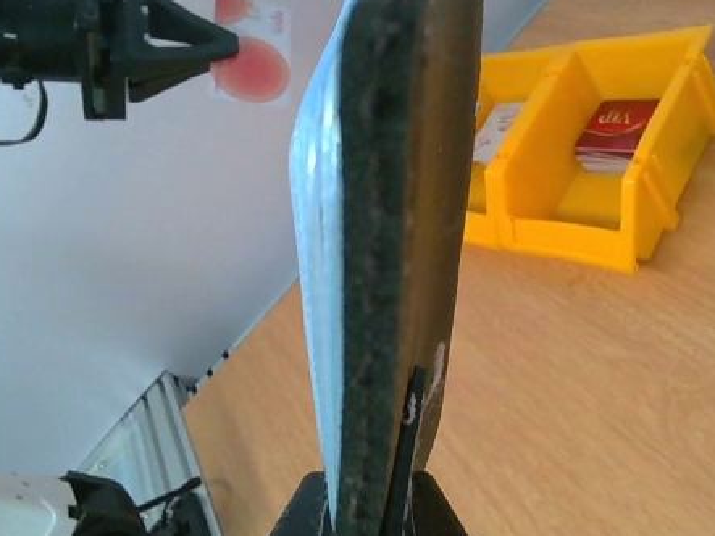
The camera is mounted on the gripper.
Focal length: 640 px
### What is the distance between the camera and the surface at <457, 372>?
20.2 inches

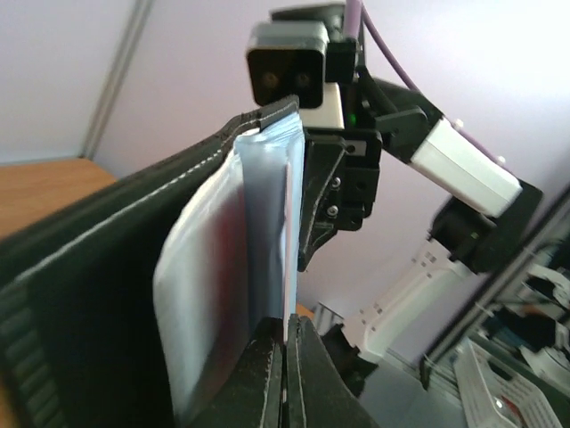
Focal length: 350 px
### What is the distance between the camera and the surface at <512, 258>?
28.4 inches

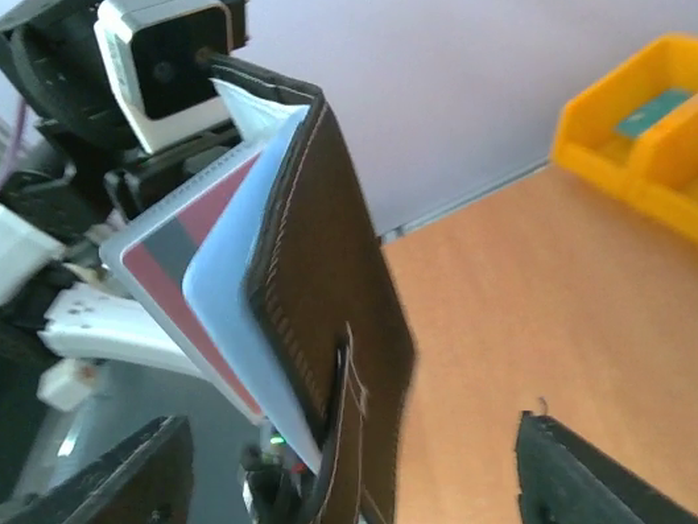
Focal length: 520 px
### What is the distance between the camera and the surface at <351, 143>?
27.5 inches

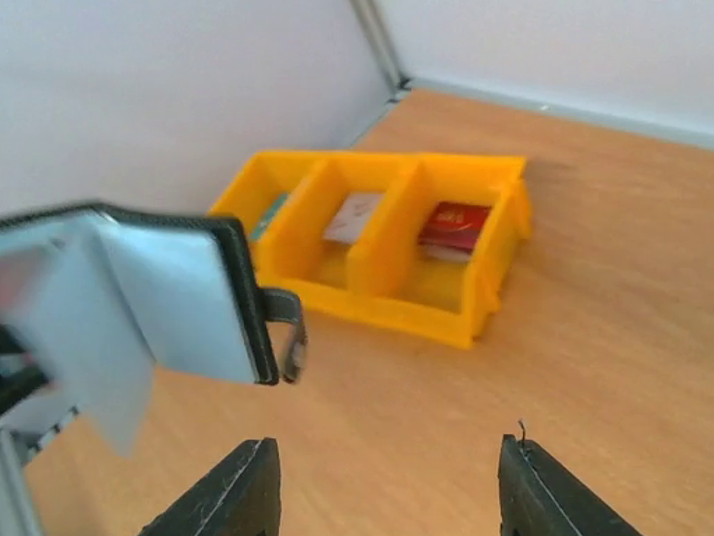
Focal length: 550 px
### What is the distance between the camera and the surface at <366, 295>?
20.1 inches

